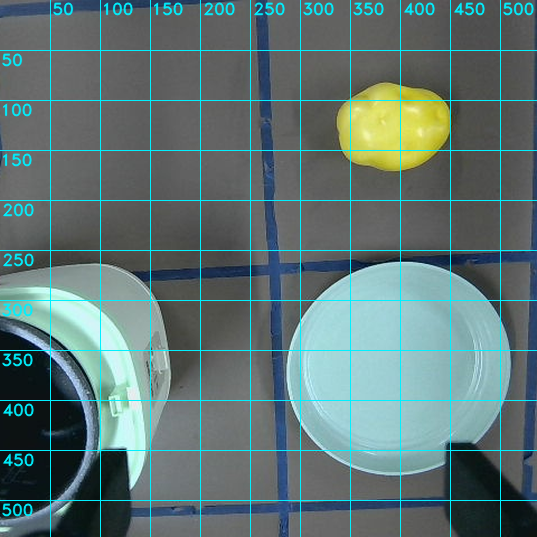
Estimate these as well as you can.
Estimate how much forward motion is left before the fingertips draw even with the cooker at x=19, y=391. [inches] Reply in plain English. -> 10.5 inches in the pointing direction.
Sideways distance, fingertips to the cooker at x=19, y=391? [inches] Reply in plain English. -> Maybe 7.9 inches to the left.
